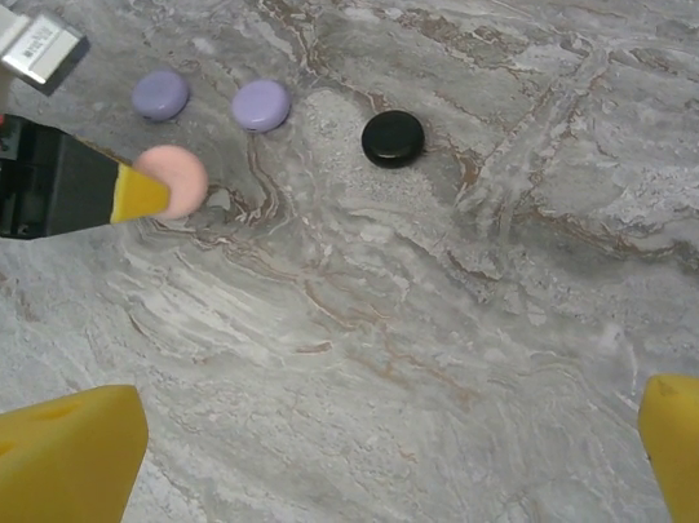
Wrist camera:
Which sits closer to the camera, the pink disc at pixel (173, 167) or the black disc at pixel (392, 134), in this frame? pink disc
Would a 9cm slot accommodate the black disc at pixel (392, 134) widthwise? Answer yes or no. Yes
Please tell me the depth of the lilac disc at pixel (260, 106) as seen from the camera. Measure in centimeters. 42.0
